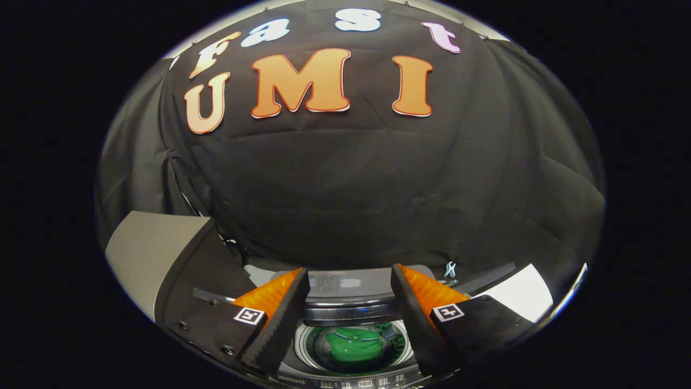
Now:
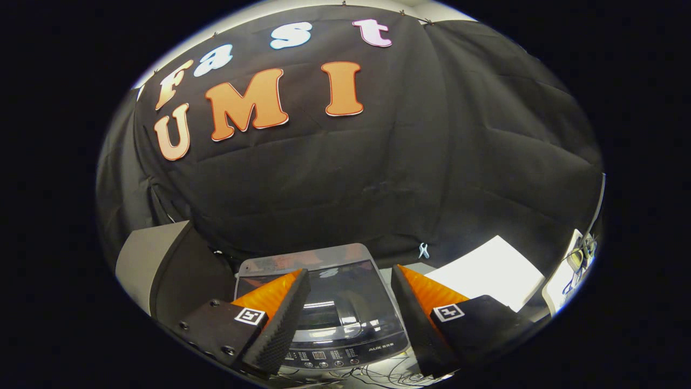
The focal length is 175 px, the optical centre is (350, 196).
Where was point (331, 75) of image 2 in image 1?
[403, 69]
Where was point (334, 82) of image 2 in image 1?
[405, 77]
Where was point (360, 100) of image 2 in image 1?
[429, 102]
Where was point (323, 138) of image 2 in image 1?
[384, 136]
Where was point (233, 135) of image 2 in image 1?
[278, 114]
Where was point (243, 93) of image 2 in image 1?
[300, 68]
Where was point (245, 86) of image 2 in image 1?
[303, 61]
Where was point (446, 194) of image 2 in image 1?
[488, 216]
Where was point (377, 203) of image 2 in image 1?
[421, 216]
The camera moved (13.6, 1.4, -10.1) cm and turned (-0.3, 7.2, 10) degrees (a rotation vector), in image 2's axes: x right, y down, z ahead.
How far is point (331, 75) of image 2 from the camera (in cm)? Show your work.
In image 1: (403, 69)
Lens distortion: too large to triangulate
Estimated depth ≈ 63.1 cm
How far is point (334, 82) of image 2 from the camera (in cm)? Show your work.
In image 1: (405, 77)
Lens distortion: too large to triangulate
Estimated depth ≈ 65.6 cm
